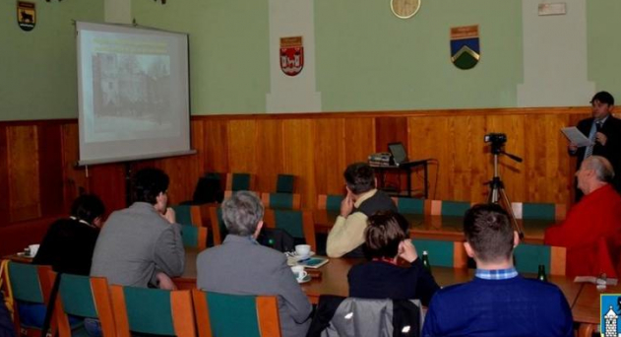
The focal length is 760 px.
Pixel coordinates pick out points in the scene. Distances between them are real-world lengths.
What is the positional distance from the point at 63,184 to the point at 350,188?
6055mm

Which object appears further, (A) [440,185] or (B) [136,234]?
(A) [440,185]

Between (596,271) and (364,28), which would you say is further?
(364,28)

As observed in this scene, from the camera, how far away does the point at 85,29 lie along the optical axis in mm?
9018

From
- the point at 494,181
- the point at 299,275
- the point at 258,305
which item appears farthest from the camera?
the point at 494,181

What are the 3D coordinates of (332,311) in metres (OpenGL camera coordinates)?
(0.09, -0.62, -3.27)

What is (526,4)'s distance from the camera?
846 centimetres

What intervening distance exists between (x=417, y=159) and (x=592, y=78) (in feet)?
7.15

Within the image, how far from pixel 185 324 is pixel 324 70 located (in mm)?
6490

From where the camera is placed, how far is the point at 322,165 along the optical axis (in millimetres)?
9806

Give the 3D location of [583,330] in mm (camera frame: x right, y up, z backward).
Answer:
(1190, -707, -3311)

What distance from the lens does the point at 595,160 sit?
195 inches

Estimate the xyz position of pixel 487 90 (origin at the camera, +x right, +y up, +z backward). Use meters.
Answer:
(2.04, 0.90, -8.76)

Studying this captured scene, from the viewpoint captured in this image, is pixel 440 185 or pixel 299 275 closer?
pixel 299 275

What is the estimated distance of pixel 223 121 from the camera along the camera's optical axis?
10496 millimetres

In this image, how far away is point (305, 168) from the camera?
391 inches

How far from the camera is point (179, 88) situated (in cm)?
1041

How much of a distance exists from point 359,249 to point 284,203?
8.04 ft

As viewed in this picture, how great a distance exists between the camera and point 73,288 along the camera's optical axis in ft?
13.1

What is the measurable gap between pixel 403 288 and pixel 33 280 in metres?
2.11

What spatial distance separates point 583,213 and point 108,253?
9.58 feet

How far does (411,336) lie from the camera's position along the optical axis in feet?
10.4

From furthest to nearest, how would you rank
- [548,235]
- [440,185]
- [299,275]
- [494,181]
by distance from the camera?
1. [440,185]
2. [494,181]
3. [548,235]
4. [299,275]
